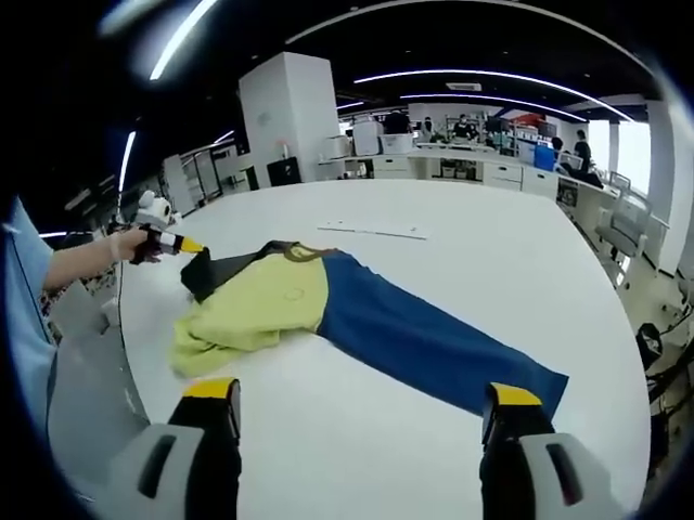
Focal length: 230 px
What is the distance between the camera and the surface at 488,129? Answer in a sentence. -> The range from the camera to the surface at 488,129 is 4.07 metres.
How much distance separates the camera from the surface at 271,208? Answer in a sentence. -> From the viewpoint of this photo, the surface at 271,208 is 0.87 metres away.
Which object, the long blue sleeve at pixel 434,341 or the yellow-and-blue garment at pixel 325,309, has more distance to the camera? Answer in a sentence. -> As for the long blue sleeve at pixel 434,341 and the yellow-and-blue garment at pixel 325,309, the farther away is the yellow-and-blue garment.
does the white bench at pixel 488,271 sit further than 0.6 metres away from the lens -> Nope.
